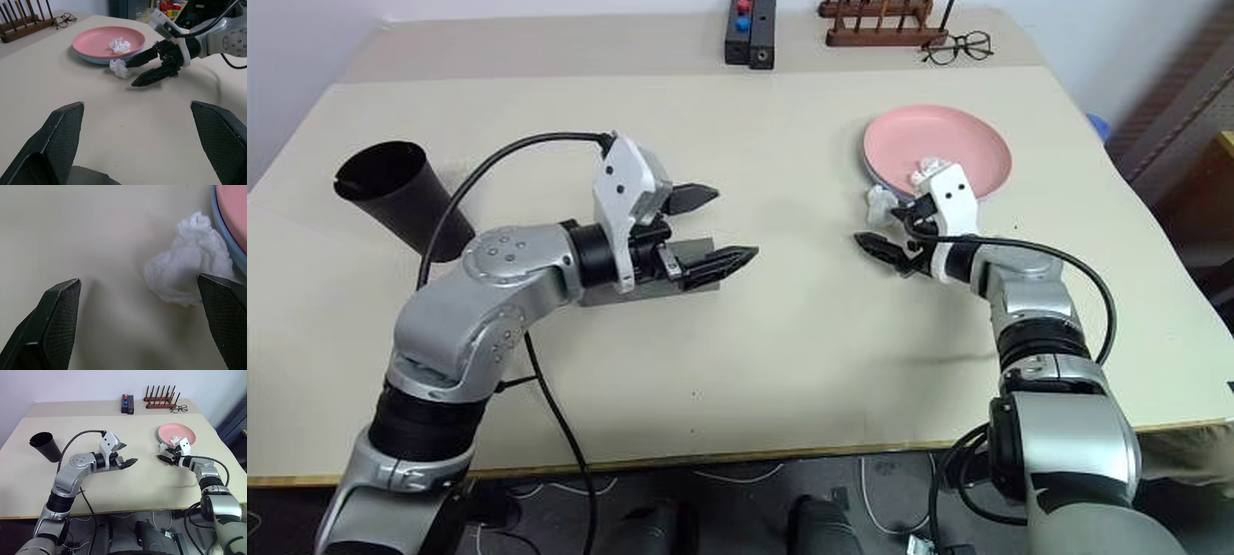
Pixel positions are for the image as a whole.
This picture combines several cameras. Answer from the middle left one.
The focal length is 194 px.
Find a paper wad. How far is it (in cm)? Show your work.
Pixel: (188, 273)
Opposite edges: (150, 289), (223, 240)
Size in the image = √((223 − 150)² + (289 − 240)²) = 88 px
Real size ≈ 4.9 cm
Depth = focal length × real size / size in the image = 194 × 4.9 / 88 = 10.8 cm
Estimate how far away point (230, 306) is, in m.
0.071
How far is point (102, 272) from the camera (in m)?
0.129
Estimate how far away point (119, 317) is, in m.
0.112
